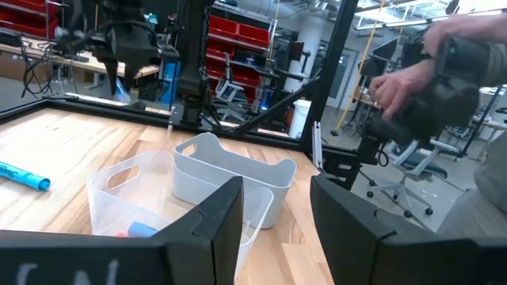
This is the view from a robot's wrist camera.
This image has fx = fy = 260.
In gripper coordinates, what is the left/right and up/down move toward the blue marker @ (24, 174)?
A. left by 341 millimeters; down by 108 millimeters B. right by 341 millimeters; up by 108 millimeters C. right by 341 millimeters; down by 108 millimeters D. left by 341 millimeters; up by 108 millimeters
A

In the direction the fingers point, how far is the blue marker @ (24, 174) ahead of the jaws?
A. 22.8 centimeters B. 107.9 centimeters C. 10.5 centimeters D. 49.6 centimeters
A

